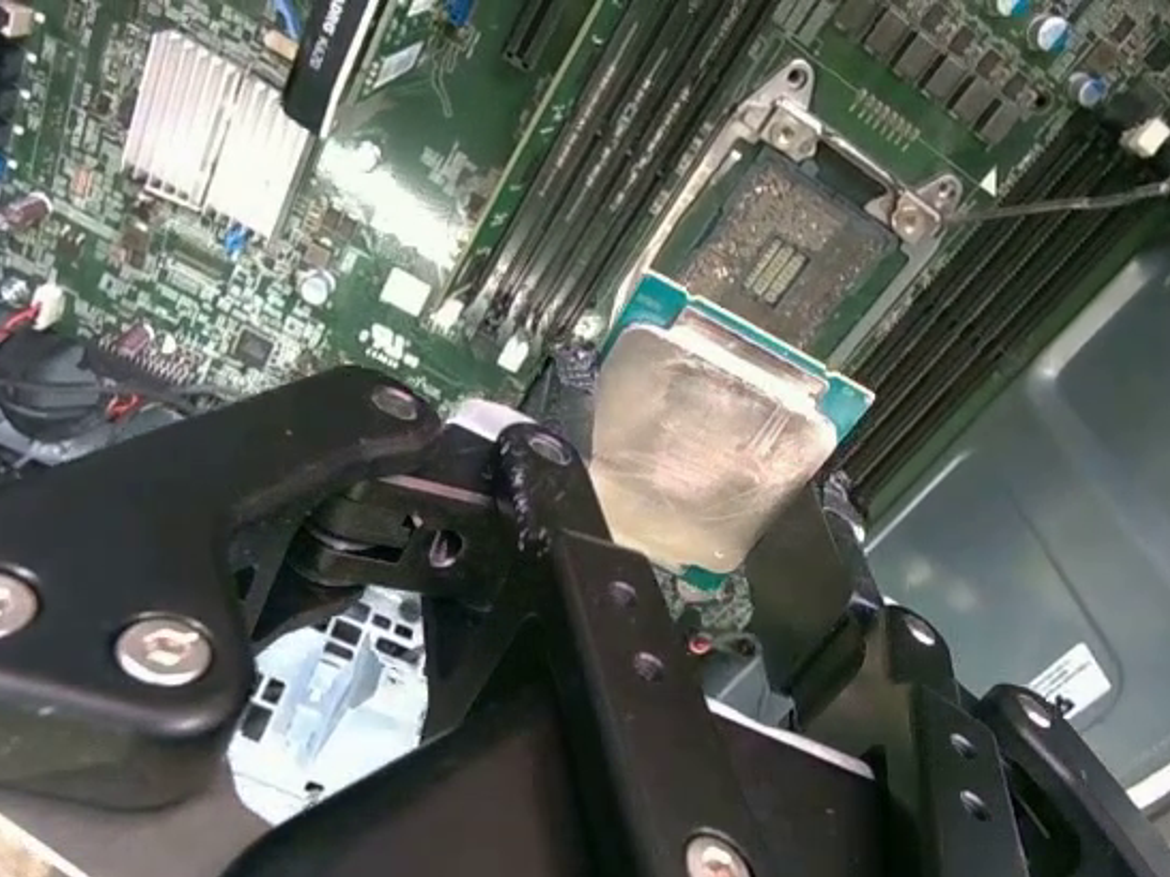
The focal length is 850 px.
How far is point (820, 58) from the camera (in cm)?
23.0
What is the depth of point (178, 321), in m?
0.277
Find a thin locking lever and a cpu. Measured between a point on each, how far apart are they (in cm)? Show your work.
Thin locking lever: pixel (1055, 202), depth ≈ 24.7 cm
Cpu: pixel (711, 439), depth ≈ 14.4 cm
Gap in the image plane ≈ 13.6 cm
Depth gap = 24.7 − 14.4 = 10.3 cm
Straight-line distance = √(gap in the image plane² + depth gap²) = √(13.6² + 10.3²) = 17.1 cm
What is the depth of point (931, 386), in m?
0.284
